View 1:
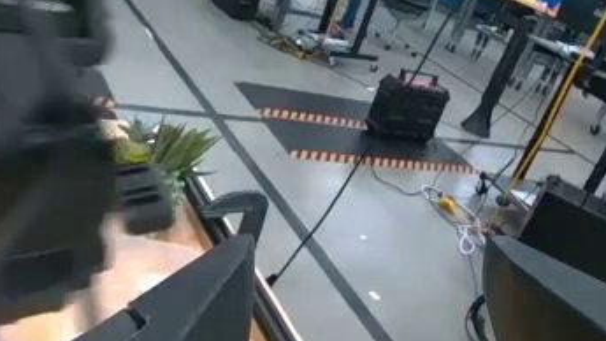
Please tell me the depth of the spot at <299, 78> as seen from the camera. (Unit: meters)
4.29 m.
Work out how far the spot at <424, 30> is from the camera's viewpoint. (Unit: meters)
5.91 m.
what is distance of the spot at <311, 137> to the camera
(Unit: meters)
3.40 m.
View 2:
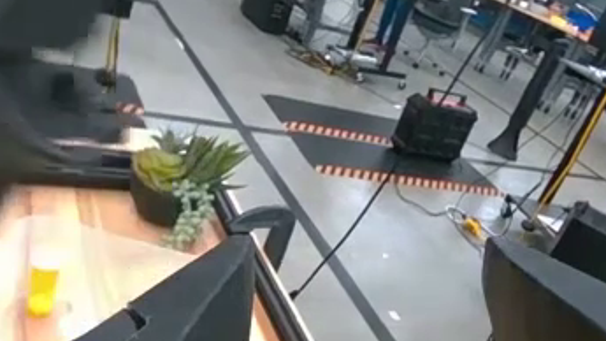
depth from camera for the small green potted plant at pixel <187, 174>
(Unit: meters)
0.70 m.
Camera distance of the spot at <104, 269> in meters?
0.59 m.
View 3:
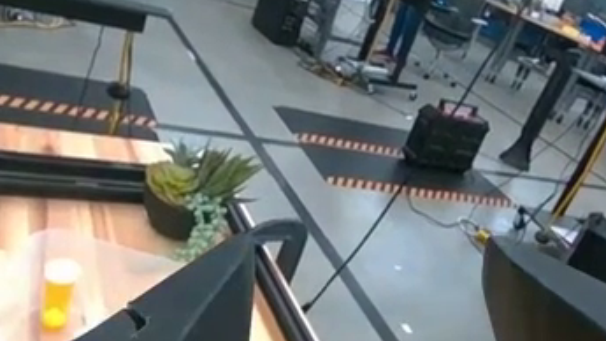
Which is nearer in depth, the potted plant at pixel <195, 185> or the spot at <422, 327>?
The potted plant at pixel <195, 185>.
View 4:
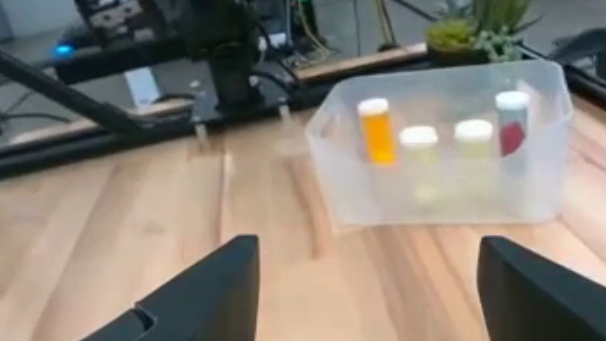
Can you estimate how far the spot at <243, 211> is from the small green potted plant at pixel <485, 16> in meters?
0.36 m.
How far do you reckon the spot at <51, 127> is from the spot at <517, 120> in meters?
0.67 m.
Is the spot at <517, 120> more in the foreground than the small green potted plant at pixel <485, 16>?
Yes.
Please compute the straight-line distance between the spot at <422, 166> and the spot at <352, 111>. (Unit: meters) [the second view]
0.75 m.
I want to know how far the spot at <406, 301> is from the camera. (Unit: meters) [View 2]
2.32 m.
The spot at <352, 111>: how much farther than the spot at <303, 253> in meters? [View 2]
1.81 m.
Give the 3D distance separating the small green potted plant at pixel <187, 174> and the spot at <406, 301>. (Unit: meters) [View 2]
1.80 m.
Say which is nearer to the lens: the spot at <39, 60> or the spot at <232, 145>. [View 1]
The spot at <39, 60>.
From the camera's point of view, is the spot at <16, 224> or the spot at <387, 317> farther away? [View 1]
The spot at <387, 317>.
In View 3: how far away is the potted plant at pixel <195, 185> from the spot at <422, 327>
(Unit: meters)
1.74 m.
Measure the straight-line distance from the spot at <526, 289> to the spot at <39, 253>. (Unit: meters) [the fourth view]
0.53 m.
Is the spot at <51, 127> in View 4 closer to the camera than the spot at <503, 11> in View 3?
Yes.
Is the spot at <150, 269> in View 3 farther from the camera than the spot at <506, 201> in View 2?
No.
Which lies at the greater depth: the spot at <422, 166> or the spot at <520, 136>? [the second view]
The spot at <520, 136>.
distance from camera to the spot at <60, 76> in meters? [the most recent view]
1.08 m.
